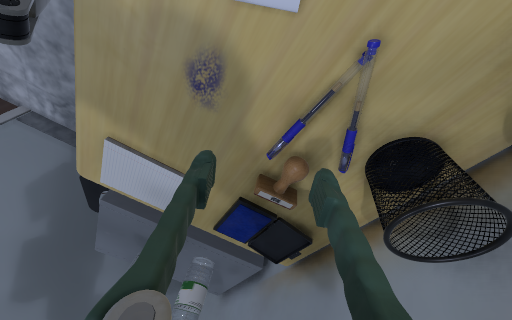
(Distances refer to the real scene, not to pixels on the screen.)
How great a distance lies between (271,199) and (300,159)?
0.231ft

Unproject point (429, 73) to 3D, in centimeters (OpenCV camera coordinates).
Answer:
(15.7, -7.8, 19.1)

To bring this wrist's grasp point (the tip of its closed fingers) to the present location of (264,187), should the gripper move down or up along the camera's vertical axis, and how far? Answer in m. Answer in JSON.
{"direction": "down", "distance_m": 0.022}

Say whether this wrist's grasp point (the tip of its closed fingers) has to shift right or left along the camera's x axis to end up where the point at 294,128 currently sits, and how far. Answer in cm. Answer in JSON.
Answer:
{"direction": "right", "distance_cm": 3.6}

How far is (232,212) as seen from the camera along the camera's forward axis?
1.151ft

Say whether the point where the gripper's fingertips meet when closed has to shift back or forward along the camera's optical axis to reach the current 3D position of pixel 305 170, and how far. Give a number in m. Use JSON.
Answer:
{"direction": "forward", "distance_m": 0.074}

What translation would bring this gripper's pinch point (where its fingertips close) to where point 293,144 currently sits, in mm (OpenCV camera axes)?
(40, -34, 84)

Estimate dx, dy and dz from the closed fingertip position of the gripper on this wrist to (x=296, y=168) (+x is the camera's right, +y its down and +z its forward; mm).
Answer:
(41, -5, 71)

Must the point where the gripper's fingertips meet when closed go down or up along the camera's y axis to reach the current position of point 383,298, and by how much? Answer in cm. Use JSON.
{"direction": "down", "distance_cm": 3.7}

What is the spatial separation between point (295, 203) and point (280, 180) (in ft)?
0.129

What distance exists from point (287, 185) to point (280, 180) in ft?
0.036

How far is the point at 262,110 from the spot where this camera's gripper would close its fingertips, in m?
0.094

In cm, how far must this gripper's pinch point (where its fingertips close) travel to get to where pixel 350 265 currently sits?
9.2

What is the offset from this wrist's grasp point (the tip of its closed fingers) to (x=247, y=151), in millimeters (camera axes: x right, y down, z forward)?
(-18, -26, 101)

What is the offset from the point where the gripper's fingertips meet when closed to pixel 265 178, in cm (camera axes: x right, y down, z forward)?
(0.7, 1.1, 11.7)

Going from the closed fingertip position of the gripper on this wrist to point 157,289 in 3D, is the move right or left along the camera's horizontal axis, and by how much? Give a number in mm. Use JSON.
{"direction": "left", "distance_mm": 41}

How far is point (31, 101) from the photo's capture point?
1.233 m

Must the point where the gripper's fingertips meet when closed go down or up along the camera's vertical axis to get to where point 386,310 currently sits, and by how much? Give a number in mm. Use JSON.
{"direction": "down", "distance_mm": 38}

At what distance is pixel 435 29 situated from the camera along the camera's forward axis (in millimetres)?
171

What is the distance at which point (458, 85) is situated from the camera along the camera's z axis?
193 mm
